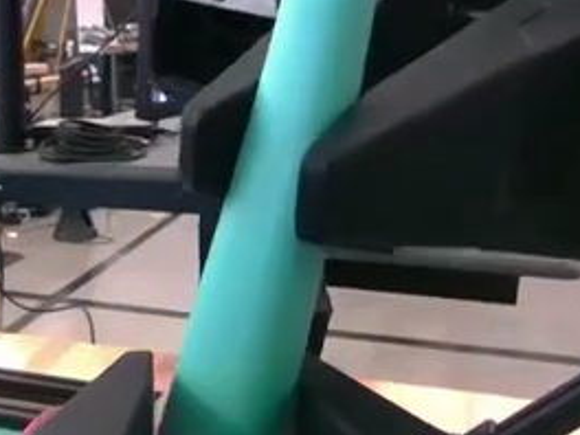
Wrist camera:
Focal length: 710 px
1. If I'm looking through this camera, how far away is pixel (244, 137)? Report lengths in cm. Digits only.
9.7
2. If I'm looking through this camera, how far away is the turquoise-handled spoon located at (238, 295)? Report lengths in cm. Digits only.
9.4
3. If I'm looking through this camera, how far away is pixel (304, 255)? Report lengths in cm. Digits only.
9.5
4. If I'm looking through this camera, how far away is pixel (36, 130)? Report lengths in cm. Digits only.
101.9
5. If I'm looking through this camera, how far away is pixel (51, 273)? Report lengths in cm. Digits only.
340.6
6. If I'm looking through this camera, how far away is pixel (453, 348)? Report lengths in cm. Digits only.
295.2
